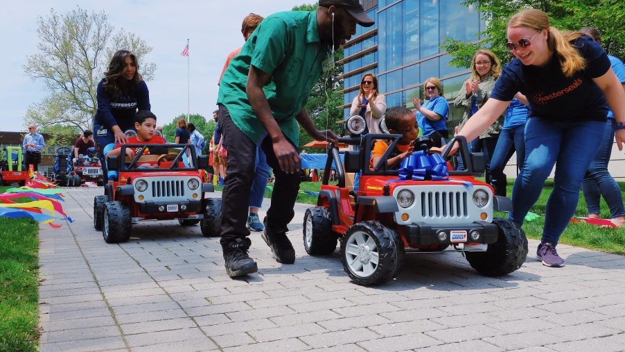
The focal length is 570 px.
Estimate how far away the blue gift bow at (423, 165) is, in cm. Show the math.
Edges: (398, 169), (448, 169)
Actual size ≈ 34.5 cm
Size in pixels = 448 − 398 = 50 px
Distance from the camera = focal length × actual size ÷ size in pixels = 570 × 34.5 ÷ 50 = 393.3 cm
